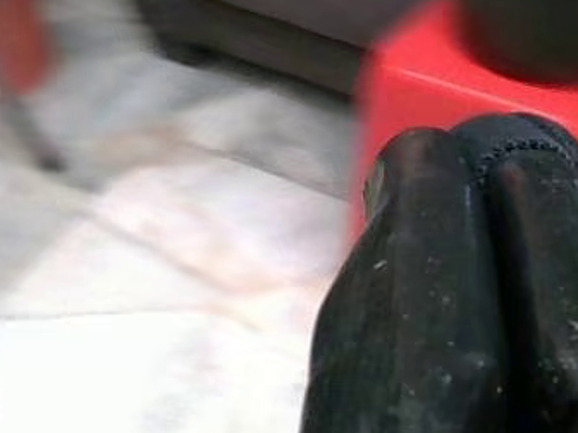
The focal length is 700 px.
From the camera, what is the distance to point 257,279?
3.639ft

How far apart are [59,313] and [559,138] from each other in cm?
108.3

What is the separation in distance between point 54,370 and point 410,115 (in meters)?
0.610

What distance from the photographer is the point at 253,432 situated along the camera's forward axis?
0.934 meters

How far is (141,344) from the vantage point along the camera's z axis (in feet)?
3.423

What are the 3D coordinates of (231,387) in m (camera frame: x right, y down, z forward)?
(-0.074, 0.231, 0.982)

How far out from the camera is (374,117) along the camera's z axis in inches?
31.79

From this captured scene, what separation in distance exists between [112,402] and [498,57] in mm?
670

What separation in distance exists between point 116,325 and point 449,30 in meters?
0.638

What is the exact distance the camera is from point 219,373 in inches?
39.31

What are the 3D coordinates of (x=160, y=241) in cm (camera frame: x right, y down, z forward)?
(-20.5, 3.9, 118.5)

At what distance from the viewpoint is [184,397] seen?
3.205ft

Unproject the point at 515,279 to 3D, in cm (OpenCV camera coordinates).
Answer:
(2.1, 0.6, 6.3)

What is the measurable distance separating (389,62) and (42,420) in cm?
64.5

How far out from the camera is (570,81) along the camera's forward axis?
0.700m

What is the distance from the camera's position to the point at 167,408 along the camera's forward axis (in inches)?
38.19

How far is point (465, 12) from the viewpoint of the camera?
0.742m
